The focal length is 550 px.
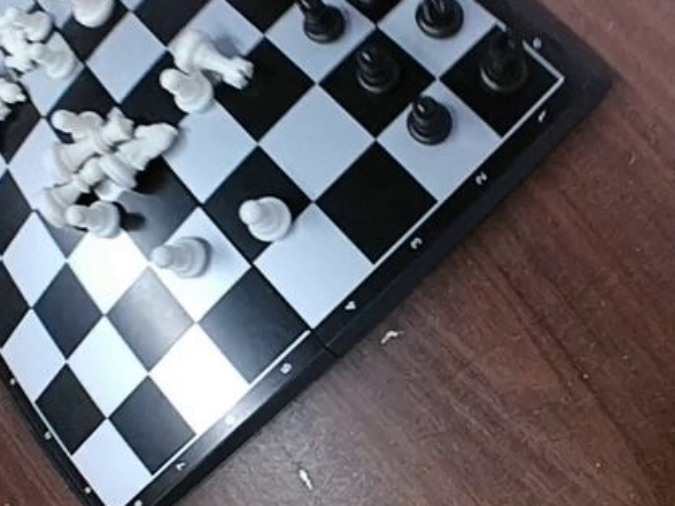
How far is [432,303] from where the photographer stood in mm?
201

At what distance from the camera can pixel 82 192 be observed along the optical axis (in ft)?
0.697

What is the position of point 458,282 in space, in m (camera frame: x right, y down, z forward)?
(0.045, 0.011, 0.199)

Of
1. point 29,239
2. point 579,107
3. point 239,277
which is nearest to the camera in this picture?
point 579,107

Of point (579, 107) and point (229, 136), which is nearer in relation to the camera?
point (579, 107)

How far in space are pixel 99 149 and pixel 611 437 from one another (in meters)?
0.232

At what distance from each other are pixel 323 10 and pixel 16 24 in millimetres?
157

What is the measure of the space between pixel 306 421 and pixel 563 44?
0.173 meters

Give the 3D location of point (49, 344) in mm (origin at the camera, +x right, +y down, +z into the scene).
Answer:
(-130, 41, 222)

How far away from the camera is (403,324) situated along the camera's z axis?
0.203 m

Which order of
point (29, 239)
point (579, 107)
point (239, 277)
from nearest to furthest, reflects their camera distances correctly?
point (579, 107)
point (239, 277)
point (29, 239)

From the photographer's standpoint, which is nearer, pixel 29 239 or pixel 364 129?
pixel 364 129

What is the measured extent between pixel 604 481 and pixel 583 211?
105mm

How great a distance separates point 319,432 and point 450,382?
0.055 metres

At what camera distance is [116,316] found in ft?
0.699

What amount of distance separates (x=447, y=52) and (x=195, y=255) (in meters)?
0.118

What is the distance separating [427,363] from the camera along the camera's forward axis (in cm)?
20.0

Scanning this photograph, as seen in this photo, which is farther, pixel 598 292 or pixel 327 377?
pixel 327 377

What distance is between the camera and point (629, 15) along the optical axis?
18.6 cm

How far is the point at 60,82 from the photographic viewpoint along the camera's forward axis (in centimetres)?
22.6

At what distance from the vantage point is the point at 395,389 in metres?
0.203

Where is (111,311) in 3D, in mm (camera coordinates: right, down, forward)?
(-94, 24, 214)

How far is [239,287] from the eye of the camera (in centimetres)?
20.1
